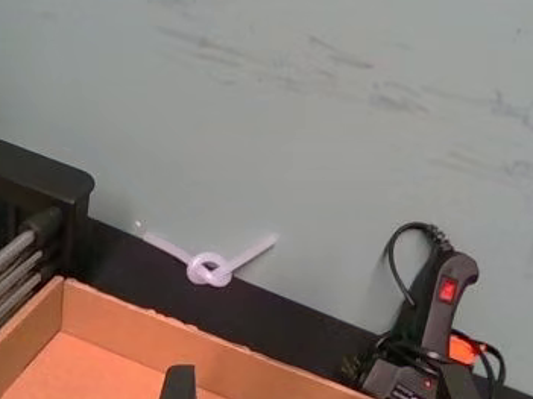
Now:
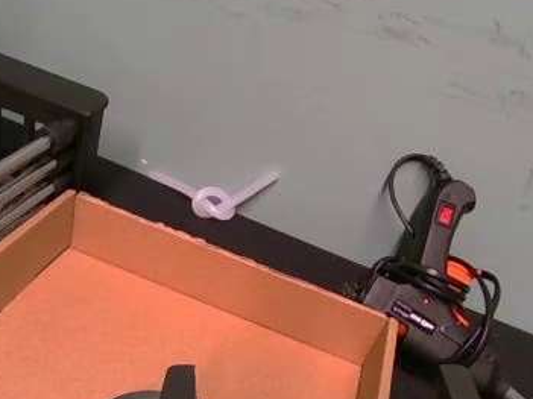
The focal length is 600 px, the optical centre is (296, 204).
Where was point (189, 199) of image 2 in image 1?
[184, 265]
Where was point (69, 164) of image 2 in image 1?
[56, 251]
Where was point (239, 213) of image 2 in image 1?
[236, 277]
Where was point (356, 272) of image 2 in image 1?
[355, 340]
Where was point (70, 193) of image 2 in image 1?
[58, 280]
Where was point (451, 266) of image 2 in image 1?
[454, 342]
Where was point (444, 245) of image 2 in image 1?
[446, 322]
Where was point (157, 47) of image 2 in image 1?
[146, 114]
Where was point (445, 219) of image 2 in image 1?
[447, 295]
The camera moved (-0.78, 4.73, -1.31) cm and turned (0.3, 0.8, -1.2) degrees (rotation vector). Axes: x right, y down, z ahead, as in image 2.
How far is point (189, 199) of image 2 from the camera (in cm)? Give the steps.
Match in image 1: (184, 265)
Lens distortion: small
Without the rotation = (184, 265) rotated by (-0.3, -0.8, 1.2) degrees = (174, 266)
Disparity in y = 266 − 199 = 67 px
Pixels from centre = 266 − 204 = 62 px
Depth = (focal length × move down − pixels from centre × move ahead) ÷ disparity = (600 × 4.73 − 62 × (-1.31)) ÷ 67 = (2838 − (-81.22)) ÷ 67 = 2919.22 ÷ 67 = 43.6 cm
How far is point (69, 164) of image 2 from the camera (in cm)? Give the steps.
Match in image 1: (56, 251)
Lens distortion: small
Without the rotation = (56, 251) rotated by (-0.3, -0.8, 1.2) degrees = (45, 249)
Disparity in y = 249 − 164 = 85 px
Pixels from centre = 249 − 204 = 45 px
Depth = (focal length × move down − pixels from centre × move ahead) ÷ disparity = (600 × 4.73 − 45 × (-1.31)) ÷ 85 = (2838 − (-58.95)) ÷ 85 = 2896.95 ÷ 85 = 34.1 cm
